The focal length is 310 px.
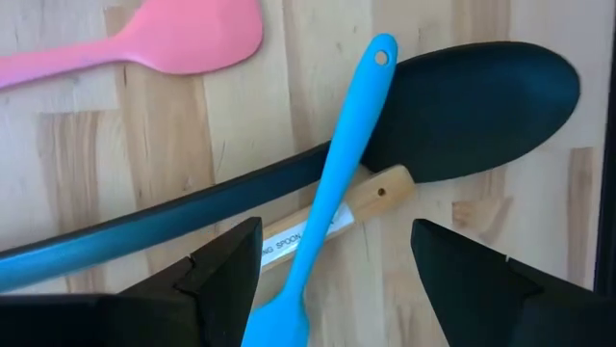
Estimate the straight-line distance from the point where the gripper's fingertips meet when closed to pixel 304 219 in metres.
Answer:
0.055

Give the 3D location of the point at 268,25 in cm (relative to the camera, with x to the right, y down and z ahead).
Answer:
(-2.2, -7.6, 15.7)

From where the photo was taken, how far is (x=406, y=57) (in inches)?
6.56

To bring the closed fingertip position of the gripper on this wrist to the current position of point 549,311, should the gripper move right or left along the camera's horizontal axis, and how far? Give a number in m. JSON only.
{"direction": "right", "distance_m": 0.031}

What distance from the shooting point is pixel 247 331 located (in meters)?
0.176

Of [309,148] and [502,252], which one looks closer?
[309,148]

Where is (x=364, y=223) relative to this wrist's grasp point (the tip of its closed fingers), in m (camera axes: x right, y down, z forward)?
(0.021, 0.008, 0.071)

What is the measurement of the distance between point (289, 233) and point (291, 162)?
39 mm

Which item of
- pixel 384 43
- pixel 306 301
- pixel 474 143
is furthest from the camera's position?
pixel 306 301

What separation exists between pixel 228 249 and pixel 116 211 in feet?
0.389

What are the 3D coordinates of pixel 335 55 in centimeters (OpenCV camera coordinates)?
(1.3, -6.3, 16.3)

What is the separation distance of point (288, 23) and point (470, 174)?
0.132 meters

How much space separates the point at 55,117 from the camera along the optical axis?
0.155 meters

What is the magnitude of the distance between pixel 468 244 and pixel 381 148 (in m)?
0.084

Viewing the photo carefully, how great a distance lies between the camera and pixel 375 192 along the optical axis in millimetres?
165

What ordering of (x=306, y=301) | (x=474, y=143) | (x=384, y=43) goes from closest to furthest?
(x=384, y=43), (x=474, y=143), (x=306, y=301)

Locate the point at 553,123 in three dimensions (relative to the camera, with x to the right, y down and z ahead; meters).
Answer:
(0.120, -0.026, 0.152)

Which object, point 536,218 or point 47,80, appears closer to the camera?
point 47,80

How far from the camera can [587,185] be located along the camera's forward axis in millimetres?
191

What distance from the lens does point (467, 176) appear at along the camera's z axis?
181 mm

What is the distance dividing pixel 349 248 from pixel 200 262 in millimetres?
122

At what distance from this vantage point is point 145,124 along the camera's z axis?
0.522 ft

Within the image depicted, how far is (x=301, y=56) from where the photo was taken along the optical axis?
161 millimetres

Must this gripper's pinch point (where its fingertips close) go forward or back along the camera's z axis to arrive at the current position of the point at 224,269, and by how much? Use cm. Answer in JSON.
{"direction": "back", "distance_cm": 3.8}

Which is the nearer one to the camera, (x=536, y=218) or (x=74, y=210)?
(x=74, y=210)

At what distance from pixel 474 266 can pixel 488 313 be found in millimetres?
10

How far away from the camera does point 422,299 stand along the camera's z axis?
0.193 m
